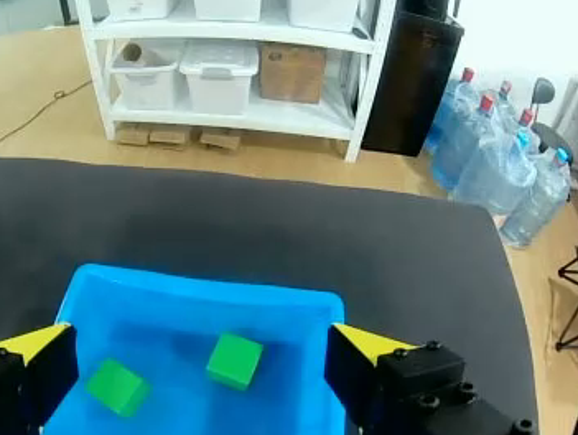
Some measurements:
Q1. Pixel 336,45 is how far from the camera? Reply in plain English.
A1. Pixel 336,45 has a depth from the camera of 1127 mm.

Q2. Which sits closer to the camera, pixel 371,355 or pixel 170,361, in this frame? Reply in plain English.
A2. Measured from the camera, the closer of pixel 371,355 and pixel 170,361 is pixel 371,355.

Q3. Checking: how far is pixel 261,406 from my camera right now? Reply in plain English.
A3. The picture puts pixel 261,406 at a depth of 220 mm.

Q4. For this image, determine the depth of pixel 50,4. Reply in plain English.
A4. Pixel 50,4 is at a depth of 2223 mm.

